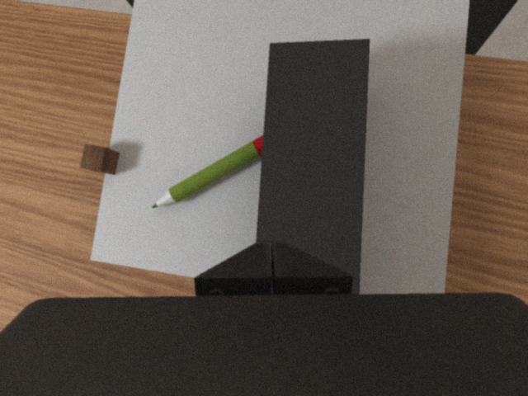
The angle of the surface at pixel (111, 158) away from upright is 0°.
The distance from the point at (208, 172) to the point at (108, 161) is 10.2 centimetres.
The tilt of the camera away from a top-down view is 13°.
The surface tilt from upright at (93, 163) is 90°.
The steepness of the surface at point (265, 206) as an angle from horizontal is 0°.
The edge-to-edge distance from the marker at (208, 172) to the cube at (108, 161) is 5.6 centimetres.
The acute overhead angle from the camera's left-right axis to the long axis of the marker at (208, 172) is 27°.
